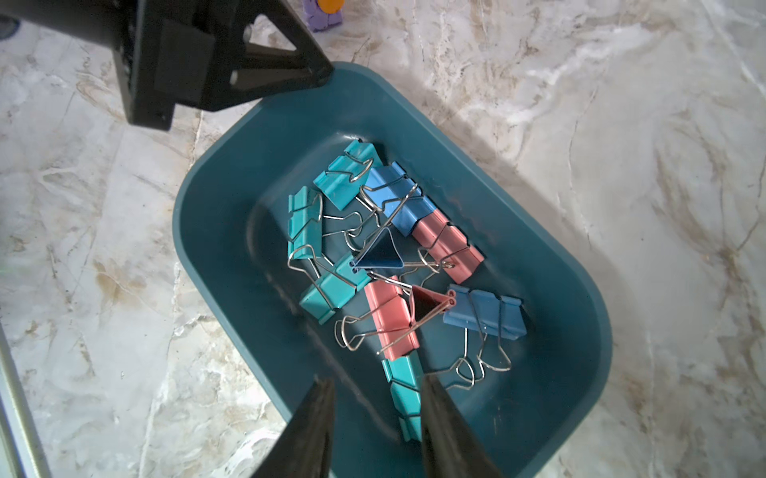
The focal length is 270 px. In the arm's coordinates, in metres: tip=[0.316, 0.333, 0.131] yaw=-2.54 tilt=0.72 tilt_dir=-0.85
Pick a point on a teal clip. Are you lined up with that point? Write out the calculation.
Teal clip: pixel (403, 389)
Going straight down, the gripper lands at: (393, 350)
Offset right in the picture ≈ 0.007 m
Offset up in the picture ≈ -0.023 m
Picture right, in the arm's axes = (cos(yaw), sin(yaw)) = (cos(-2.54), sin(-2.54)) = (-0.824, -0.566)
Picture up, in the arm's axes = (-sin(yaw), cos(yaw)) = (0.566, -0.824)
Move = offset right × picture right + offset up × picture up = 0.007 × (-0.824, -0.566) + (-0.023) × (0.566, -0.824) = (-0.019, 0.015) m
New position = tip + move = (0.316, 0.333) + (-0.019, 0.015) = (0.297, 0.348) m
Length of the move = √((-0.019)² + 0.015²) = 0.024 m
Lined up (within 0.02 m)? 0.024 ≥ 0.02, so no
